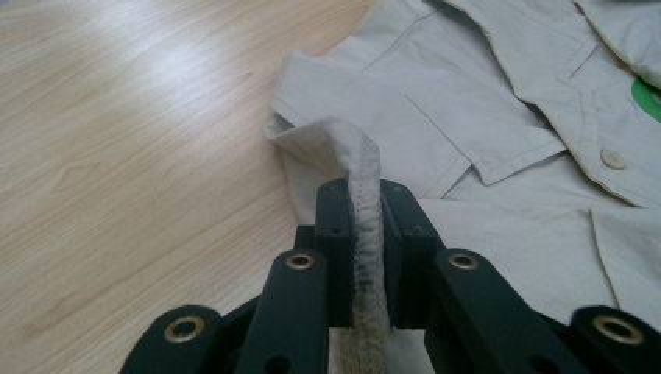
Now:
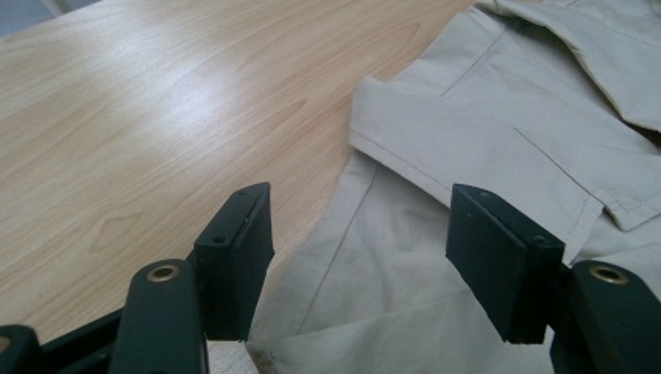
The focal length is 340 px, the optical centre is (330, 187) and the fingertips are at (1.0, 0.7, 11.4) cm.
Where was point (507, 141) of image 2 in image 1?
[396, 106]
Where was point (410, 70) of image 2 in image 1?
[341, 47]
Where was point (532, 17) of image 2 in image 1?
[453, 2]
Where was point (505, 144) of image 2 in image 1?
[394, 108]
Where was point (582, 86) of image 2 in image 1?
[491, 65]
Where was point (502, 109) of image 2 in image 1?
[416, 84]
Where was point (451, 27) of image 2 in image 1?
[379, 6]
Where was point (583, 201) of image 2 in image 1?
[454, 159]
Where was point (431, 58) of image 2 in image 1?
[360, 35]
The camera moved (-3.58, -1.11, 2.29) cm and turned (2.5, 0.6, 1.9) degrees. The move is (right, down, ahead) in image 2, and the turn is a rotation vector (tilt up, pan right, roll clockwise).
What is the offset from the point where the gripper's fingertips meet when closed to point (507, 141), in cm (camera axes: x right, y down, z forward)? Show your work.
Match in image 1: (396, 106)
Lens distortion: small
With the camera's turn undone = (396, 106) rotated by (-2.5, -0.6, -1.9) degrees = (389, 120)
Disparity in x = 389 - 507 = -118 px
Pixels from centre = 389 - 330 = 59 px
Depth = (focal length * move right - pixels from centre * move ahead) / disparity = (340 * (-3.58) - 59 * 2.29) / (-118) = (-1217.2 - 135.11) / (-118) = -1352.31 / (-118) = 11.5 cm
Right of the camera = (x - centre x) * depth / focal length = (507 - 330) * 11.5 / 340 = 6.0 cm
Down from the camera = (y - centre y) * depth / focal length = (141 - 187) * 11.5 / 340 = -1.6 cm
Offset = (right, down, depth) - fingertips = (6.0, -1.6, 11.5) - (1.0, 0.7, 11.4) = (5.0, -2.3, 0.1) cm
Between the fingers? no
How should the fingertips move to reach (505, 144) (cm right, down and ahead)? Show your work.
Match in image 1: (394, 108)
Lens distortion: small
With the camera's turn undone = (394, 108) rotated by (-2.5, -0.6, -1.9) degrees = (387, 122)
Disparity in x = 387 - 505 = -118 px
Pixels from centre = 387 - 330 = 57 px
Depth = (focal length * move right - pixels from centre * move ahead) / disparity = (340 * (-3.58) - 57 * 2.29) / (-118) = (-1217.2 - 130.53) / (-118) = -1347.73 / (-118) = 11.4 cm
Right of the camera = (x - centre x) * depth / focal length = (505 - 330) * 11.4 / 340 = 5.9 cm
Down from the camera = (y - centre y) * depth / focal length = (144 - 187) * 11.4 / 340 = -1.4 cm
Offset = (right, down, depth) - fingertips = (5.9, -1.4, 11.4) - (1.0, 0.7, 11.4) = (4.9, -2.1, 0.0) cm
Between the fingers? no
